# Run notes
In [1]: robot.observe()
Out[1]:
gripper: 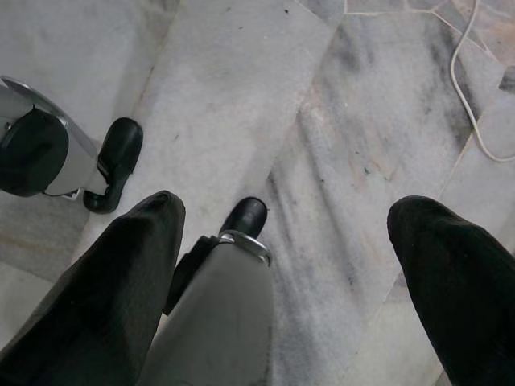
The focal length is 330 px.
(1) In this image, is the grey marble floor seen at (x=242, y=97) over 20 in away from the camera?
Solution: yes
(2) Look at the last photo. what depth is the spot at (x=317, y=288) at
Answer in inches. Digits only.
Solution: 25.4
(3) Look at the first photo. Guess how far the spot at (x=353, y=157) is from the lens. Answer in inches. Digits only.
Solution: 24.9
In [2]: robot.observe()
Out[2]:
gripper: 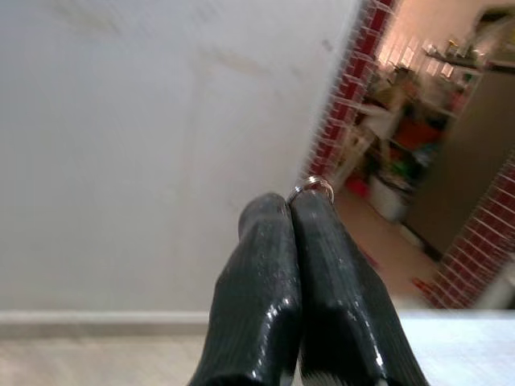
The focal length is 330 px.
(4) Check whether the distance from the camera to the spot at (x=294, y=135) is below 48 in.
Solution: yes
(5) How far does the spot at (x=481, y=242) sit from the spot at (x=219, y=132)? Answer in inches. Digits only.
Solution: 45.8
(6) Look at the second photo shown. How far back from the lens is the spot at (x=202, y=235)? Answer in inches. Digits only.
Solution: 35.2
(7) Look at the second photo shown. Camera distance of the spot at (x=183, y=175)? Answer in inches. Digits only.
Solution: 32.3
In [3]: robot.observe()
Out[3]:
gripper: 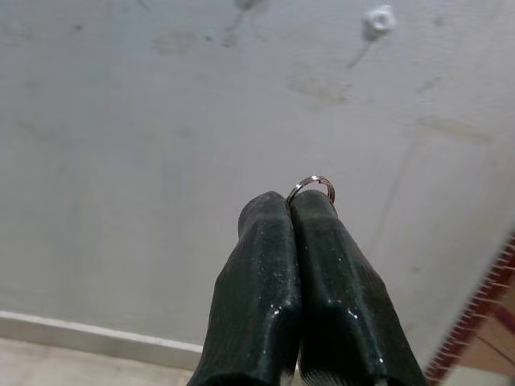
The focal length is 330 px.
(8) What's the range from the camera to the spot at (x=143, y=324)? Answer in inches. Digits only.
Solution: 34.2
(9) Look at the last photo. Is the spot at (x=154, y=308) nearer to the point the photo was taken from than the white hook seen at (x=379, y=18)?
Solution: no
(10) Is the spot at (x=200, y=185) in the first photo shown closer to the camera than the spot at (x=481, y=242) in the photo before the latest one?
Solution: yes
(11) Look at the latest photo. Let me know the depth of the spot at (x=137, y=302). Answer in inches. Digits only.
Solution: 33.4
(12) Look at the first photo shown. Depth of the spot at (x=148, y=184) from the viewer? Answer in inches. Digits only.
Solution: 25.0
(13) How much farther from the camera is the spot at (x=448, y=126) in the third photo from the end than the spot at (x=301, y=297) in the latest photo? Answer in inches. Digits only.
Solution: 22.4
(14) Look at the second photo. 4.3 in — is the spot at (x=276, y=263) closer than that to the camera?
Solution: yes
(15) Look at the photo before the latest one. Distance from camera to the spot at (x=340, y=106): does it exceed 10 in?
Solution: yes
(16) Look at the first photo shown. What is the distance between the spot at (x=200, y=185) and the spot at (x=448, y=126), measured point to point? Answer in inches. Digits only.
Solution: 19.4
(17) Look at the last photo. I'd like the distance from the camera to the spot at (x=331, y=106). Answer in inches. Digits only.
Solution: 25.8
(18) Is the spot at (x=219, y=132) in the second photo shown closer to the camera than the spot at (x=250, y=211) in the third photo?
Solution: no
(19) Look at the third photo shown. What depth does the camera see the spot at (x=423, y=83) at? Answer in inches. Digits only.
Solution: 24.7
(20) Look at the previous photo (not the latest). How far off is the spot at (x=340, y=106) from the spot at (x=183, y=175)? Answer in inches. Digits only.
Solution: 16.7
